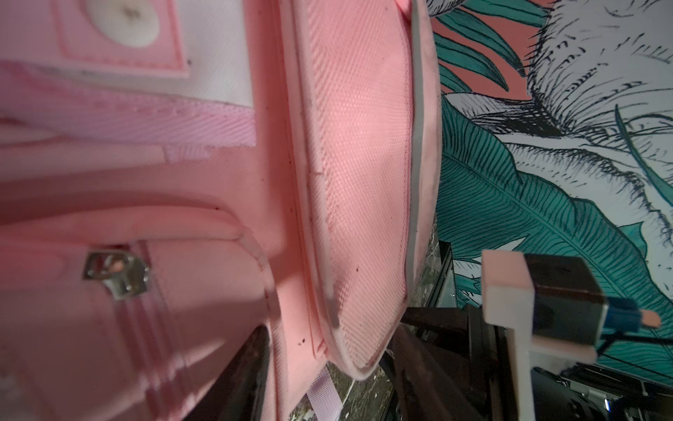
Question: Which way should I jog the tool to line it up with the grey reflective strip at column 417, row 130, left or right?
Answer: Confirmed: right.

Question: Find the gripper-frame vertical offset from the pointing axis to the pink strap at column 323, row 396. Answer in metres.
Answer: The TCP, moving up or down in the end effector's frame to center on the pink strap at column 323, row 396, needs to go 0.194 m down.

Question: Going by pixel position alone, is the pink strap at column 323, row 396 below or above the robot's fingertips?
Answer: In the photo, the pink strap at column 323, row 396 is below the robot's fingertips.

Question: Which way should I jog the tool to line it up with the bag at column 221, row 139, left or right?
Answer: Confirmed: left.

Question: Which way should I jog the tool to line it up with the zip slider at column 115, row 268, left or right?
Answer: Confirmed: left.

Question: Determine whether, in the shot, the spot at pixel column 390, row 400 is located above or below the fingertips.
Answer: The spot at pixel column 390, row 400 appears below the fingertips in the shot.

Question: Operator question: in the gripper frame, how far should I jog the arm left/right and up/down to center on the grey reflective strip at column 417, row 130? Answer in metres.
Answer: The in-plane displacement from the gripper axis to the grey reflective strip at column 417, row 130 amounts to 0.059 m right and 0.058 m up.

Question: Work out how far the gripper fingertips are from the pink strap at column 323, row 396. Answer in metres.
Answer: The fingertips are 0.209 m from the pink strap at column 323, row 396.

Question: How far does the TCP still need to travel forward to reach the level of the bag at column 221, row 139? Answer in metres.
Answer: 0.014 m forward.

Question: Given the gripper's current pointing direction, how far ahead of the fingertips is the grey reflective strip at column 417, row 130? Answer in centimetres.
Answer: 9.5 cm in the pointing direction.

